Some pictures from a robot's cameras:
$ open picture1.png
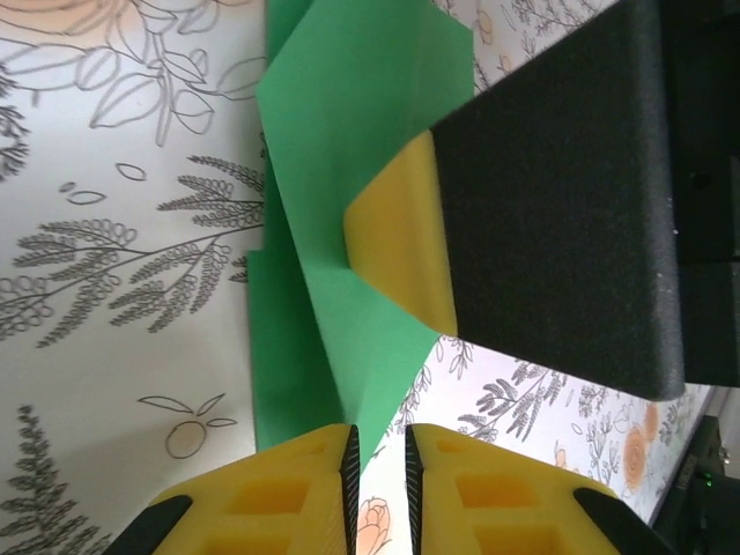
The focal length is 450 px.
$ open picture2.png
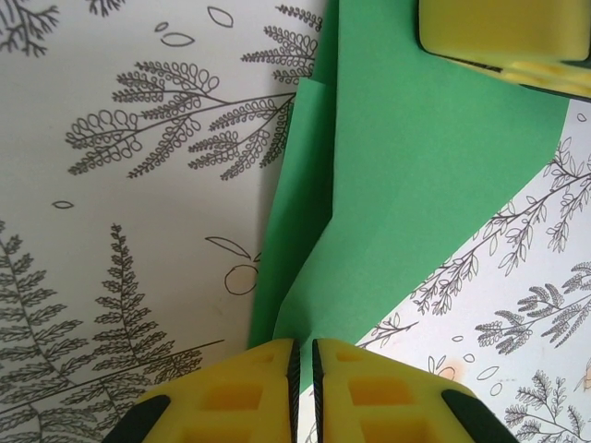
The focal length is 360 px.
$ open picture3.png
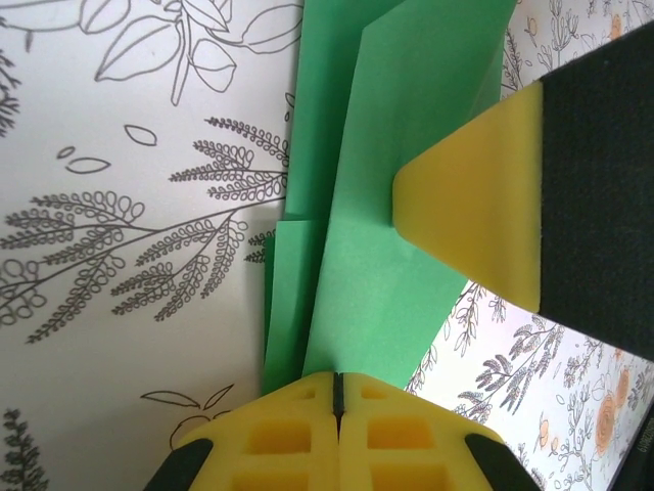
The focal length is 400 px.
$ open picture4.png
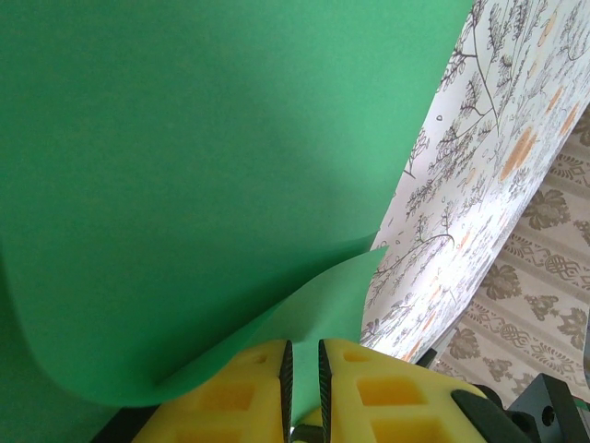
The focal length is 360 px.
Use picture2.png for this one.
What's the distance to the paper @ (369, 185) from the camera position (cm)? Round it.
10 cm
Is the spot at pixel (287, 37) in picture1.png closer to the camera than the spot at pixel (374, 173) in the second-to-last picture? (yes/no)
no
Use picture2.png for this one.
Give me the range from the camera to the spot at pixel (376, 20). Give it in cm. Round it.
9 cm
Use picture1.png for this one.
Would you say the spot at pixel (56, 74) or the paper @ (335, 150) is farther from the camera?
the paper @ (335, 150)
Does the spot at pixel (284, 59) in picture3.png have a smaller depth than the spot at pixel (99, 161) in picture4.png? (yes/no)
no
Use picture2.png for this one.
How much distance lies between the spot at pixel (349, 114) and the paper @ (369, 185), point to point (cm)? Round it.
2 cm
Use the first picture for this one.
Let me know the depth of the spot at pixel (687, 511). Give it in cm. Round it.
33 cm
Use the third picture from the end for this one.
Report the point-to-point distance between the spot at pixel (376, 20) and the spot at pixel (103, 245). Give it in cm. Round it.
8 cm
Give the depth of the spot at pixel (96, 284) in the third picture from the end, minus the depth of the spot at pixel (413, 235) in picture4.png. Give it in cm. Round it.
-7 cm
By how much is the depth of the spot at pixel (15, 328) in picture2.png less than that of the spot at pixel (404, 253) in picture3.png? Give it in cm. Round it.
3 cm
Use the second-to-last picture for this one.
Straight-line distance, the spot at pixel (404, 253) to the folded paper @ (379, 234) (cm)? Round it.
1 cm
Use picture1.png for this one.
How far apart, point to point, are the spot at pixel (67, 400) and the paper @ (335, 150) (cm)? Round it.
9 cm
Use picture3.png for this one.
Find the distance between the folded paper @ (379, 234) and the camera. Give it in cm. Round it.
10 cm
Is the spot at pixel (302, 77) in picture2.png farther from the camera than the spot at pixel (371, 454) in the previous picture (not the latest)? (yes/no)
yes
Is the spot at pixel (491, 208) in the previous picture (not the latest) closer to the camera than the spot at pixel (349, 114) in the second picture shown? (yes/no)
yes
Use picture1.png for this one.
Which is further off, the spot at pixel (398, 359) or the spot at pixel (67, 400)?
the spot at pixel (398, 359)
